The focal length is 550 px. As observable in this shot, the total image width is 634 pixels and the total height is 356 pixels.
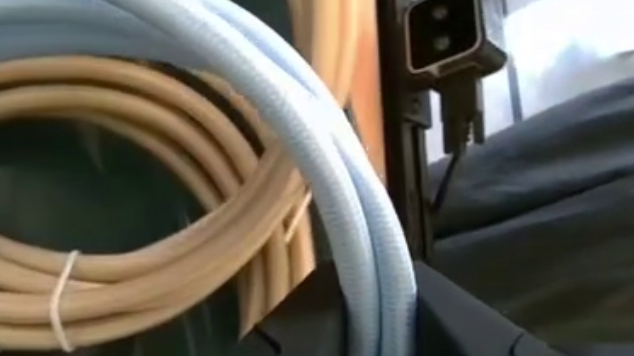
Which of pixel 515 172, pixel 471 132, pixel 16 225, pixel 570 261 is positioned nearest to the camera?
pixel 16 225

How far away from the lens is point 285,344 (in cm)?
7.0

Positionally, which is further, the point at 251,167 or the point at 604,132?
the point at 604,132

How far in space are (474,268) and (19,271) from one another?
682mm

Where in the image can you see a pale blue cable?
(329, 186)

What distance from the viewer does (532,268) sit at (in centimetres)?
68.6

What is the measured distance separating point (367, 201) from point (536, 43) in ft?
8.35

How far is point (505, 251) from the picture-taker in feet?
2.32

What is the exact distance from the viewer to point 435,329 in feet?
0.26

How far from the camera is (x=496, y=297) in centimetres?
72.5

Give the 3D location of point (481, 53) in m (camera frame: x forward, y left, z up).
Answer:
(0.273, -0.081, 0.061)

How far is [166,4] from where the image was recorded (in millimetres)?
81

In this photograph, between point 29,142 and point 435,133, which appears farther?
point 435,133

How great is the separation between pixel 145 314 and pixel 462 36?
214 millimetres

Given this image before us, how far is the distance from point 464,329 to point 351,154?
3.2cm

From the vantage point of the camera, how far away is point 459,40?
0.28 m

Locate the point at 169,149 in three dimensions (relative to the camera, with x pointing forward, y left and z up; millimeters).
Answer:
(152, 41, 8)

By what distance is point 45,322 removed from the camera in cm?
12.7
